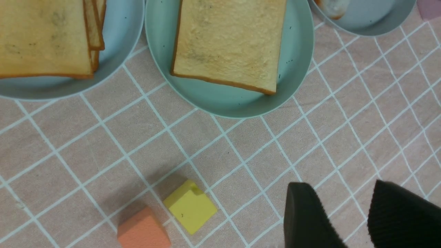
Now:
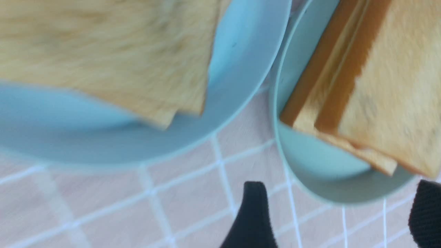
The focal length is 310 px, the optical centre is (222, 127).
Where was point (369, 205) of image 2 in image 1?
[282, 122]
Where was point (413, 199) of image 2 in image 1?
on the gripper
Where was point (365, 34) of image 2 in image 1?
out of view
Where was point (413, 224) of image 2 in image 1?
on the gripper
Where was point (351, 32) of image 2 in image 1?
out of view
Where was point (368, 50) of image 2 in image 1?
out of view
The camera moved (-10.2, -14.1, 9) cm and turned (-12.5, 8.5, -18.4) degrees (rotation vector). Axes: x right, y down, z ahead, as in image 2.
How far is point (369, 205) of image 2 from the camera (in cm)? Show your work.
Same point in image 1: (282, 122)
Lens distortion: small
With the camera's turn undone = (282, 122) rotated by (12.5, -8.5, 18.4) degrees = (246, 67)
Disparity in y = 67 − 205 = -138 px
Pixels from centre = 67 − 127 = -60 px
Depth = (focal length × move down − pixels from centre × move ahead) ÷ disparity = (310 × (-14.1) − (-60) × 9) ÷ (-138) = (-4371 − (-540)) ÷ (-138) = -3831 ÷ (-138) = 27.8 cm
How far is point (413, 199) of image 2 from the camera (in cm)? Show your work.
Same point in image 1: it moves with the camera, so can't triangulate
Depth by eye ≈ 10.6 cm
